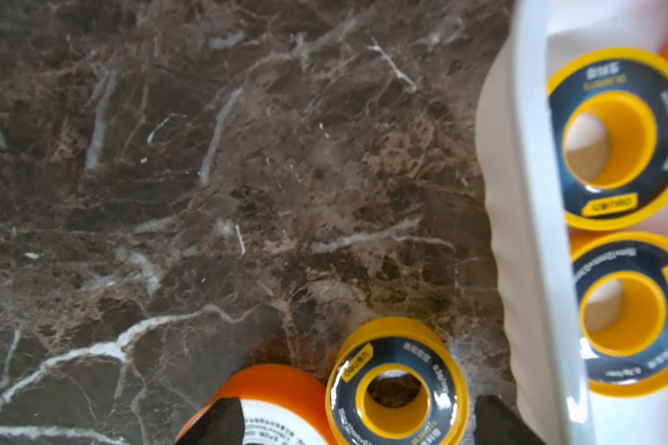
[request] To check whether a tray fits between them, you run a ruler from the yellow dark-faced spool located at [397, 393] toward the white-orange spool located at [284, 437]. Which way in the picture does it point, left or right?
[reply] left
[request] Drawing a vertical line through the white-orange spool located at [284, 437], how many of the yellow dark-faced spool located at [397, 393] and the white-orange spool located at [284, 437] lie strictly to its right in the picture: none or one?
[reply] one
